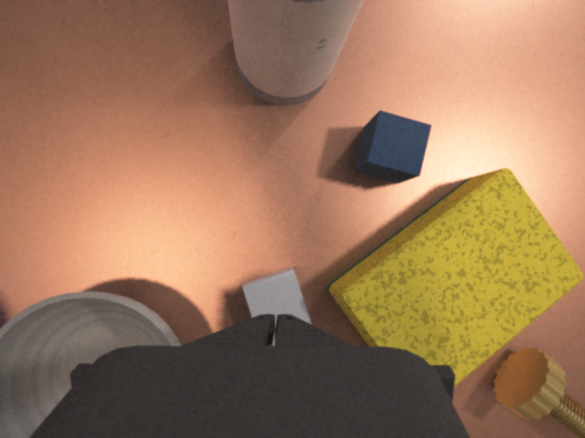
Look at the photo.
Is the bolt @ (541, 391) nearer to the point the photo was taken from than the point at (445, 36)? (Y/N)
Y
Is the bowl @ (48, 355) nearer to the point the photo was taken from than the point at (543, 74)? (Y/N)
Y
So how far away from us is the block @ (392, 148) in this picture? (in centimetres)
22 centimetres
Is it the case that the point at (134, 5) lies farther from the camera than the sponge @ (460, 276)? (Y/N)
Y
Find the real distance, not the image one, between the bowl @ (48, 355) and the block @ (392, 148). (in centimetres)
21 centimetres
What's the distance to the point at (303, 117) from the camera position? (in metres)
0.25 metres
